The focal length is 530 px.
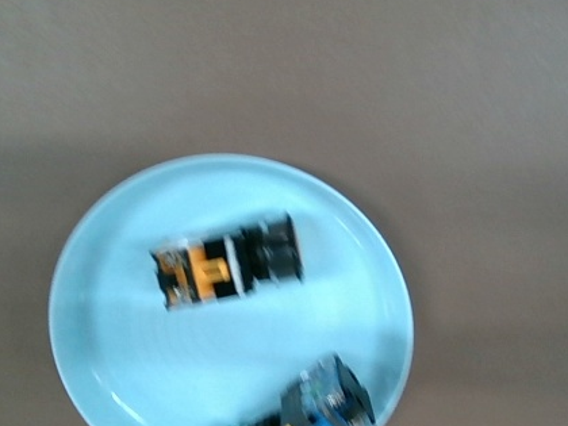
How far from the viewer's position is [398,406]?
290 millimetres

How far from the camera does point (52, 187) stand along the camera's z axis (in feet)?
0.895

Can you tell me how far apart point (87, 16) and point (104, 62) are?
0.074ft

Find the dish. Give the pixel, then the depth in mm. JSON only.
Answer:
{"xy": [123, 348], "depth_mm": 285}

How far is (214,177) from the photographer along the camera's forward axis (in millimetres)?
262

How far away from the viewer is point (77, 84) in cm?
26.3

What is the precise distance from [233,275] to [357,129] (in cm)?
9.5

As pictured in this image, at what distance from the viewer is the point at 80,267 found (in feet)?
0.880

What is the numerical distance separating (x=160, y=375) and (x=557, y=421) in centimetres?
22.5

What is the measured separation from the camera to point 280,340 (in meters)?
0.281

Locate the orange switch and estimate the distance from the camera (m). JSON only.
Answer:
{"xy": [221, 267], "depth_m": 0.236}

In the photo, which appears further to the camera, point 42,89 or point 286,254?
point 42,89

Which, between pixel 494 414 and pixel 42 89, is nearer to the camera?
pixel 42 89

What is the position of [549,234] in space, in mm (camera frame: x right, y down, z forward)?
(136, 11, 269)

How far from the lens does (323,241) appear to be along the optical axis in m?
0.269

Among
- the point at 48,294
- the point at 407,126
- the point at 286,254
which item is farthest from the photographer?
the point at 48,294

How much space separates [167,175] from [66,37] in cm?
8.4

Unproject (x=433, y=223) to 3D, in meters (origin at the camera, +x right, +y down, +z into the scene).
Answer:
(0.077, 0.006, 0.271)

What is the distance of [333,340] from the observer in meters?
0.279
